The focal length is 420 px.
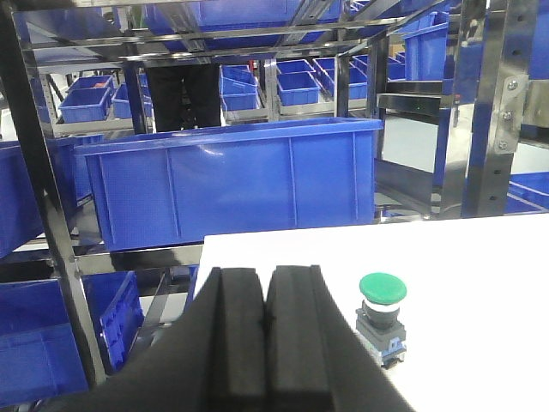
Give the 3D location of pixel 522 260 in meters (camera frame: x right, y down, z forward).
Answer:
(0.290, 0.083, 0.480)

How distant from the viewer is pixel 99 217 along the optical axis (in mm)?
662

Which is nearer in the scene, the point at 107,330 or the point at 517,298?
the point at 517,298

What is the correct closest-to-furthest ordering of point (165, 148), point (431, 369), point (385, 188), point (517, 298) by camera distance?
point (431, 369) → point (517, 298) → point (165, 148) → point (385, 188)

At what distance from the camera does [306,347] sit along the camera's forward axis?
0.08 meters

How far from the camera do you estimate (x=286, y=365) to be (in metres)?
0.08

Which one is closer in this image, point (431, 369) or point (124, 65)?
point (431, 369)

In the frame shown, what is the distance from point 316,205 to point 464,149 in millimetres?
248

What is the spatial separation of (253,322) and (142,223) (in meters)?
0.60

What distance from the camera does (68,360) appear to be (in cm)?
93.5

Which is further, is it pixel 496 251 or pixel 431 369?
pixel 496 251

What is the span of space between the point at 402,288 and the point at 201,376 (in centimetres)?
29.1

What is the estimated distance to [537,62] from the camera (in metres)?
0.75

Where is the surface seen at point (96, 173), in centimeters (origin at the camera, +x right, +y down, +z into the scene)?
(-25.4, -2.0, 64.2)

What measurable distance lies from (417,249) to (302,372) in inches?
18.99

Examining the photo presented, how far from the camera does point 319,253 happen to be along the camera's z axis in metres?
0.52

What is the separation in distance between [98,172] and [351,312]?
430 millimetres

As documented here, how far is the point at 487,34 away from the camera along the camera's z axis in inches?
24.33

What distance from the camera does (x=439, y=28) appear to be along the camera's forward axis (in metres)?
1.10

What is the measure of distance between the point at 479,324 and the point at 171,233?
1.445ft

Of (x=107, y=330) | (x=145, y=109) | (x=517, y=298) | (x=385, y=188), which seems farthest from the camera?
(x=145, y=109)

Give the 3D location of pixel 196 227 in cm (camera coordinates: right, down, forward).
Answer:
(-10.8, 6.3, 66.4)

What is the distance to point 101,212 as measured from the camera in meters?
0.66
